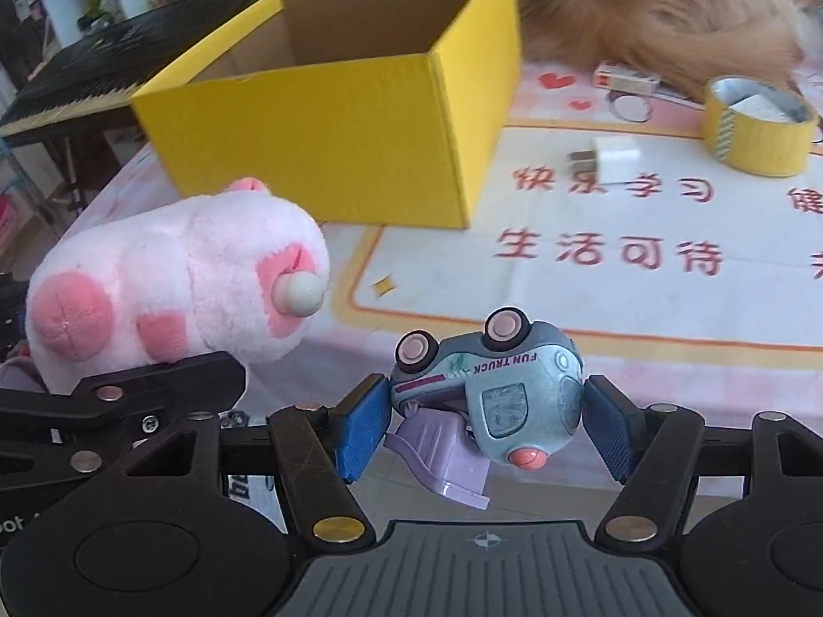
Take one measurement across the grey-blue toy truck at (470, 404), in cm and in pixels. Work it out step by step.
True size ≈ 5.0 cm
Edges: (391, 398), (580, 414)
Apparent size = √((580 − 391)² + (414 − 398)²) = 190 px
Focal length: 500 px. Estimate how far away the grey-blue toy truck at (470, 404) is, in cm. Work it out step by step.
Depth = focal length × true size ÷ apparent size = 500 × 5.0 ÷ 190 = 13.2 cm
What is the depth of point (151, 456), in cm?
6.8
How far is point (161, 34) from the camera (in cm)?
68.2
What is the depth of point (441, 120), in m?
0.25
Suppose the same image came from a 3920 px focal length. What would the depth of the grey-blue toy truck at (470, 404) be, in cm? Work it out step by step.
Depth = focal length × true size ÷ apparent size = 3920 × 5.0 ÷ 190 = 103.2 cm
